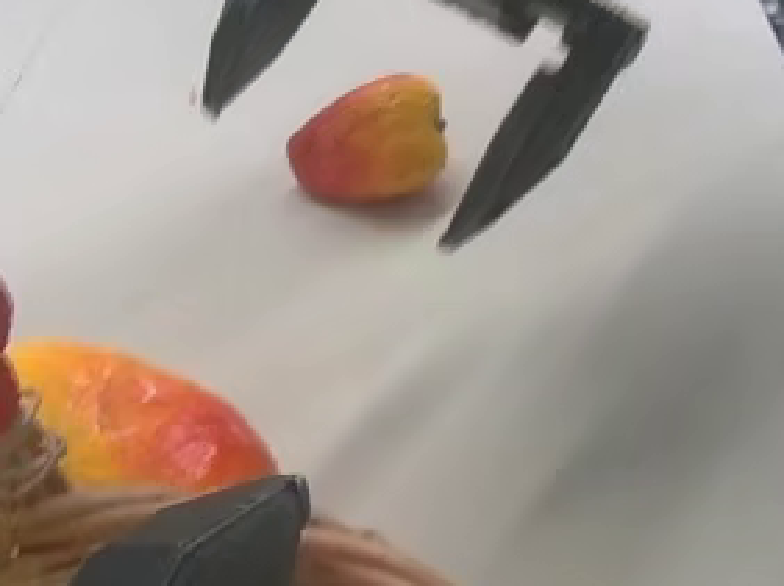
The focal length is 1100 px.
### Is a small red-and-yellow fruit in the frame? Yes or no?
Yes

